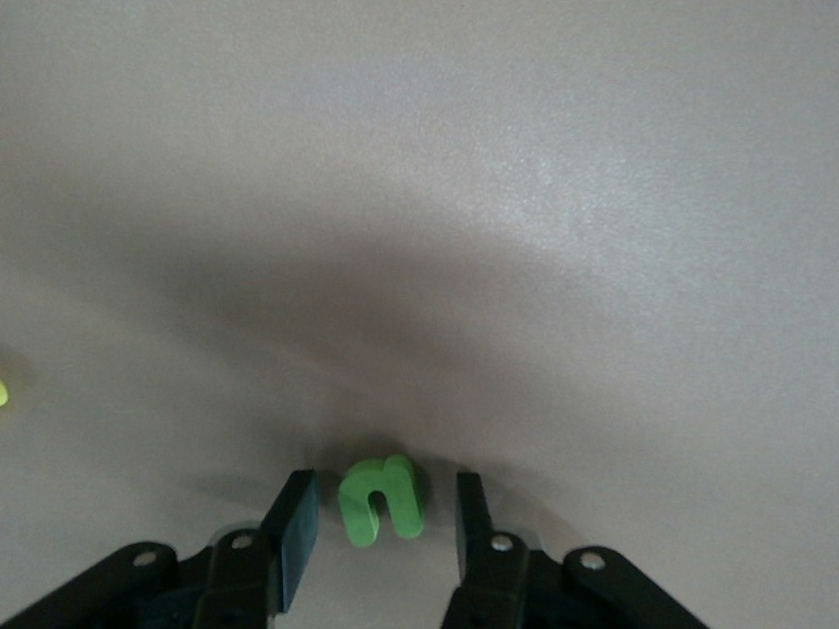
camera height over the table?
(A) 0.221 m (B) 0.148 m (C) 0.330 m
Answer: (B)
